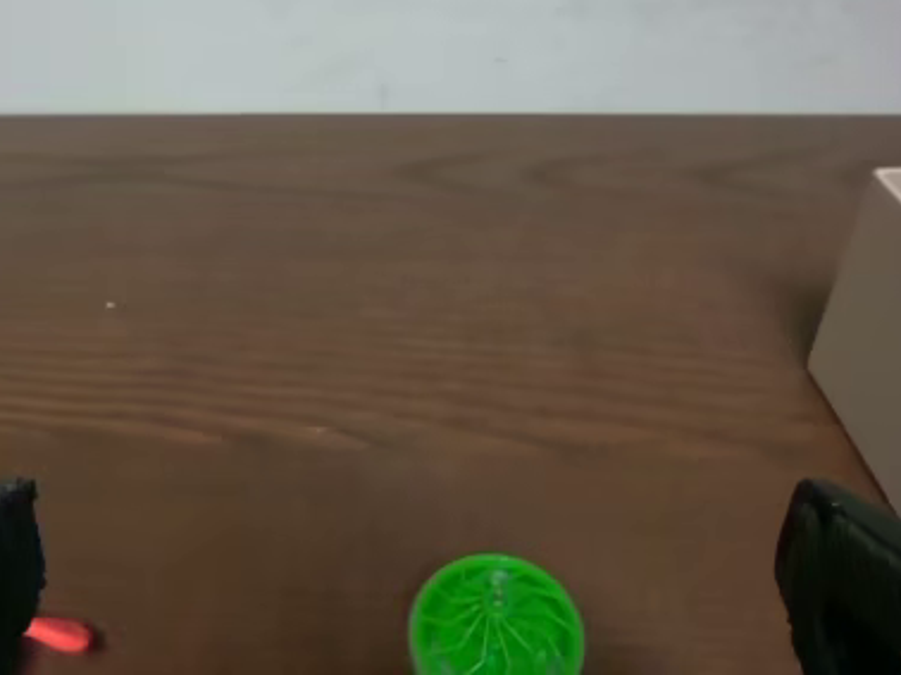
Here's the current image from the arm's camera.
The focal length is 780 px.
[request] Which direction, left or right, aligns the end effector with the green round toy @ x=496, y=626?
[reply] right
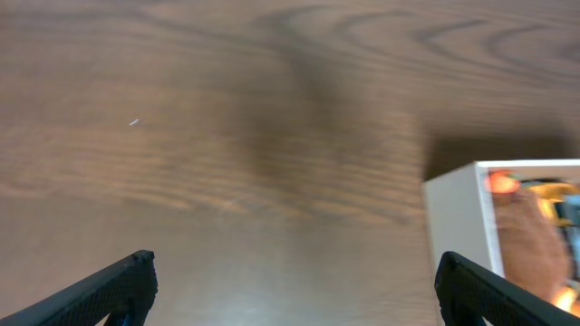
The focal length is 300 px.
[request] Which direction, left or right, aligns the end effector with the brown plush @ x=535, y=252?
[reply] right
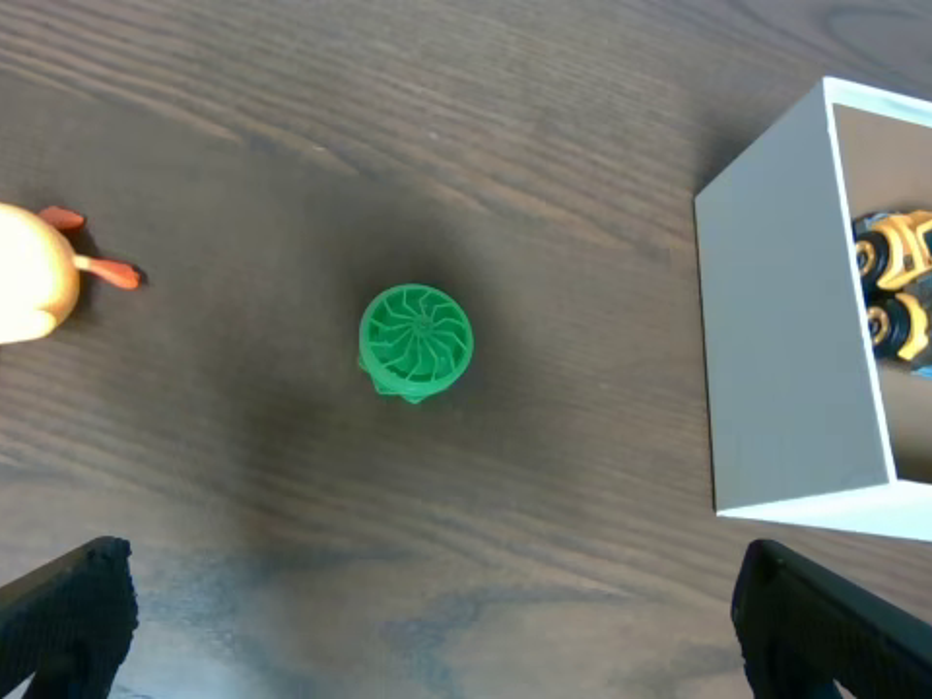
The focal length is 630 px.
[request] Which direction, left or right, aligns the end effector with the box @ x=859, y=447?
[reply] right
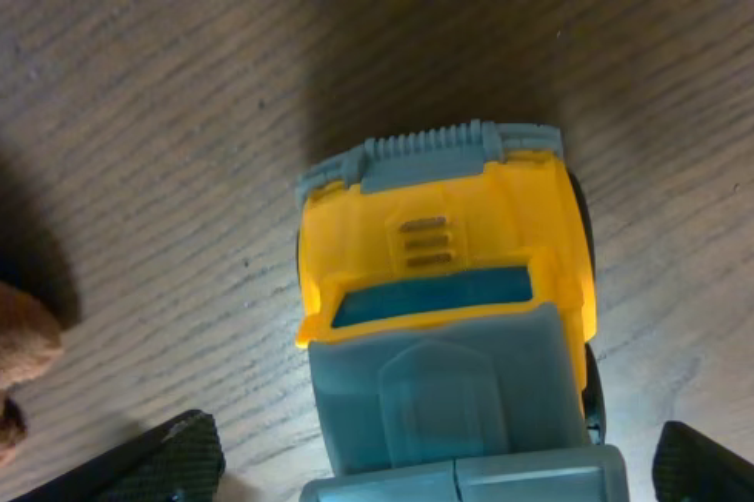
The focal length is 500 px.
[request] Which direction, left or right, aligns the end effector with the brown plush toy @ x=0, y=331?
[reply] left
